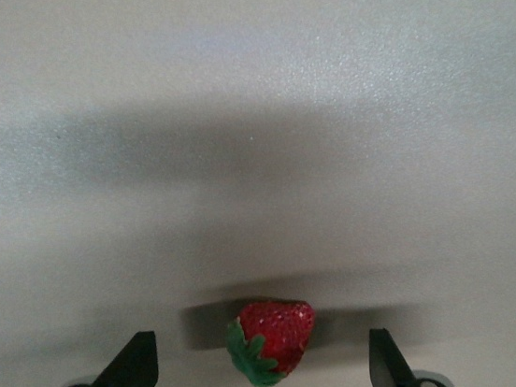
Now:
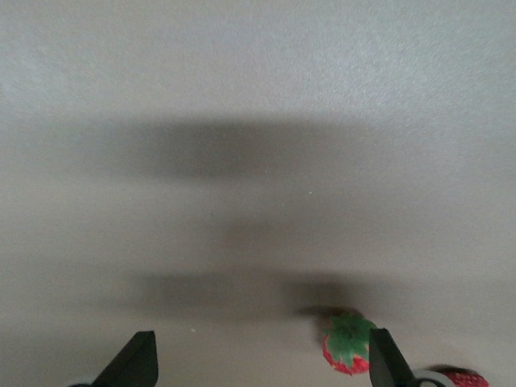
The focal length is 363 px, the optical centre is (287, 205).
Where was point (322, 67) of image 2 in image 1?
[432, 287]
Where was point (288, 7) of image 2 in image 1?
[386, 236]
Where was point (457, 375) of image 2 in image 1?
out of view
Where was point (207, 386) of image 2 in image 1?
out of view
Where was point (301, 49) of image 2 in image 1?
[406, 273]
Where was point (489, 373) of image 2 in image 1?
out of view
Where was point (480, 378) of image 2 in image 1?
out of view
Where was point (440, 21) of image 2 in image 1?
out of view
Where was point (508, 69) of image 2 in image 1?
out of view
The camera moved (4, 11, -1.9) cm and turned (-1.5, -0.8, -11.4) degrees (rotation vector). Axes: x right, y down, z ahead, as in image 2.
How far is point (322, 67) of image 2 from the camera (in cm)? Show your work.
Match in image 1: (432, 287)
Lens distortion: small
With the camera's turn undone = (432, 287) rotated by (1.5, 0.8, 11.4) degrees = (419, 305)
Parallax in y = 305 - 67 = 238 px
Pixels from centre = 305 - 205 = 100 px
Depth = (focal length · move down - pixels from centre · move ahead) / parallax = (363 · 11 - 100 · (-1.9)) / 238 = (3993 - (-190)) / 238 = 4183 / 238 = 17.6 cm
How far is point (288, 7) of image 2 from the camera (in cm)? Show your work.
Match in image 1: (386, 236)
Lens distortion: small
With the camera's turn undone = (386, 236) rotated by (1.5, 0.8, 11.4) degrees = (384, 246)
Parallax in y = 246 - 7 = 239 px
Pixels from centre = 246 - 205 = 41 px
Depth = (focal length · move down - pixels from centre · move ahead) / parallax = (363 · 11 - 41 · (-1.9)) / 239 = (3993 - (-77.9)) / 239 = 4070.9 / 239 = 17.0 cm
